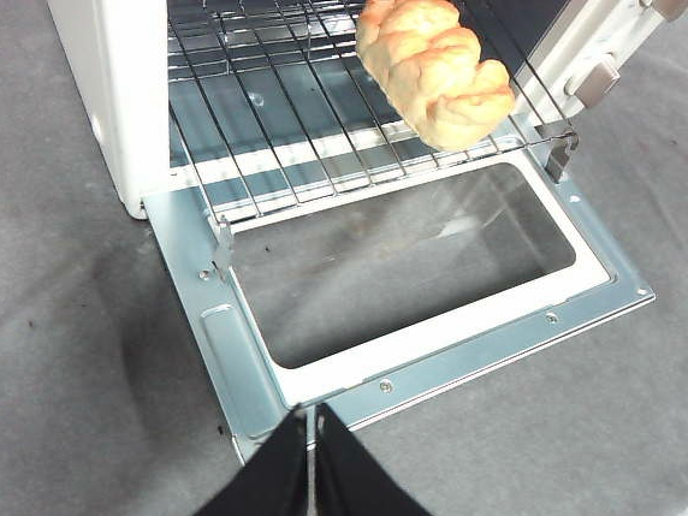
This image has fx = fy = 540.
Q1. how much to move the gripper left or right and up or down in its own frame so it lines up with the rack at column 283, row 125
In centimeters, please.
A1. 2.0 centimeters left and 4.6 centimeters up.

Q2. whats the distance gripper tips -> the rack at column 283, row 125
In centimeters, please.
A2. 28.0 centimeters.

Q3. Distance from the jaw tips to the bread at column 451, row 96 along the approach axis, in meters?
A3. 0.217 meters.

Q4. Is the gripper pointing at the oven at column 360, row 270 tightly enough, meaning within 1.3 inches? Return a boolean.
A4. False

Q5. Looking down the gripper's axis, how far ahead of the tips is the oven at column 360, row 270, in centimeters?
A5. 23.9 centimeters.

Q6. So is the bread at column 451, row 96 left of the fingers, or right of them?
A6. Right.

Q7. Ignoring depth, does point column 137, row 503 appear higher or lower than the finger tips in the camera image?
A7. Lower.

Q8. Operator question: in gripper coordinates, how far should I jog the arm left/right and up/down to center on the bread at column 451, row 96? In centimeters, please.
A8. 8.0 centimeters right and 6.5 centimeters up.

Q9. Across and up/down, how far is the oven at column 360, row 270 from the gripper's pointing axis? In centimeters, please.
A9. 3.3 centimeters right and 4.6 centimeters down.

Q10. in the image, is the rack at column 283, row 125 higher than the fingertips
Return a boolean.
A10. True.

